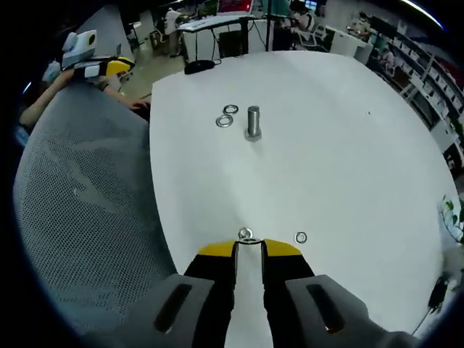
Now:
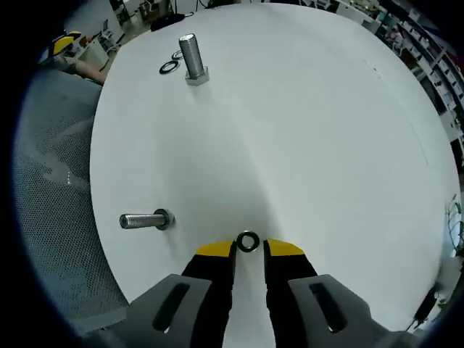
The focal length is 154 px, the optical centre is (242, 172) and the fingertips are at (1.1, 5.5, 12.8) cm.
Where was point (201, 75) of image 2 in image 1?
[257, 135]
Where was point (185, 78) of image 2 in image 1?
[244, 134]
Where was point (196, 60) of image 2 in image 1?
[256, 125]
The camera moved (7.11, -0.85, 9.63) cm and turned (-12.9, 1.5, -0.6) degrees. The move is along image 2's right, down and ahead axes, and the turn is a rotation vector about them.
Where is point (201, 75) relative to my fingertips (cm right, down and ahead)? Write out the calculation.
In image 1: (257, 135)
Lens distortion: too large to triangulate
Estimated depth: about 15.7 cm
Right of the camera: about -5.1 cm
Down from the camera: about -12.0 cm
From the fingertips = (right, down, depth) - fingertips = (-5.1, -12.0, 15.7) - (1.1, 5.5, 12.8) = (-6.2, -17.5, 2.9) cm
Would closing now pinch that exact spot? no
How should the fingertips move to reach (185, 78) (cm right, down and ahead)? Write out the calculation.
In image 1: (244, 134)
Lens distortion: too large to triangulate
Estimated depth: about 16.2 cm
Right of the camera: about -7.5 cm
Down from the camera: about -12.3 cm
From the fingertips = (right, down, depth) - fingertips = (-7.5, -12.3, 16.2) - (1.1, 5.5, 12.8) = (-8.6, -17.8, 3.4) cm
Would closing now pinch that exact spot? no
